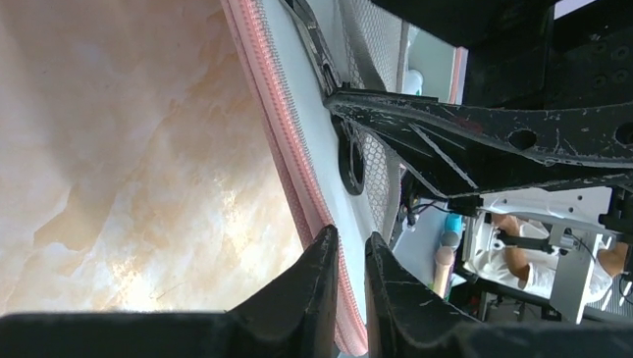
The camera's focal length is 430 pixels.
What's nearer the camera in this picture, the point at (30,71) or the point at (367,25)?
the point at (30,71)

More than 11 centimeters between the camera and the point at (358,30)? (yes/no)
yes

Can you tell me which is farther away, the point at (44,184) or the point at (383,265)?
the point at (44,184)

How far away from the viewer does the point at (183,196) sit?
27.2 centimeters

How far is the point at (615,144) from me, looking through this camera?
12.9 centimeters

